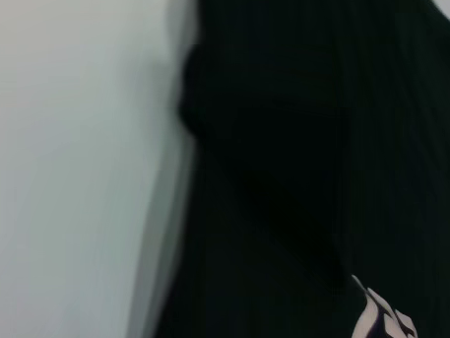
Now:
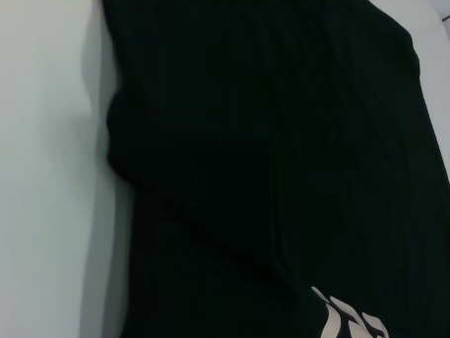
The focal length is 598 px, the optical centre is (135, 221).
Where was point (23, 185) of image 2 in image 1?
[98, 119]
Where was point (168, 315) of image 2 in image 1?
[221, 274]
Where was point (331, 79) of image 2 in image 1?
[393, 73]
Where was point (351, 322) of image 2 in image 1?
[386, 316]
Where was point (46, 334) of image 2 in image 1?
[105, 270]
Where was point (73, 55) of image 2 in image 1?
out of view
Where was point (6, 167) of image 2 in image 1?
[84, 97]
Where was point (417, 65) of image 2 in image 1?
out of view
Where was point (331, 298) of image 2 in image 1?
[368, 289]
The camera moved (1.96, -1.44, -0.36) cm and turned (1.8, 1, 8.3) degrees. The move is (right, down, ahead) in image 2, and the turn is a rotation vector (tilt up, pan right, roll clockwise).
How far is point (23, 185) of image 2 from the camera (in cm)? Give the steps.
In image 1: (98, 119)
Lens distortion: small
Corrected for the turn = (98, 119) rotated by (-1.8, -1, -8.3) degrees = (75, 145)
Disparity in x = 75 - 23 = 52 px
Pixels from centre = 75 - 135 = -60 px
Depth = (focal length * move right - pixels from centre * move ahead) / disparity = (598 * 1.96 - (-60) * (-0.36)) / 52 = (1172.08 - 21.6) / 52 = 1150.48 / 52 = 22.1 cm
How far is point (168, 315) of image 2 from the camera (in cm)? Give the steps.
In image 1: (221, 274)
Lens distortion: small
Corrected for the turn = (221, 274) rotated by (-1.8, -1, -8.3) degrees = (219, 281)
Disparity in x = 219 - 168 = 51 px
Pixels from centre = 219 - 135 = 84 px
Depth = (focal length * move right - pixels from centre * move ahead) / disparity = (598 * 1.96 - 84 * (-0.36)) / 51 = (1172.08 - (-30.24)) / 51 = 1202.32 / 51 = 23.6 cm
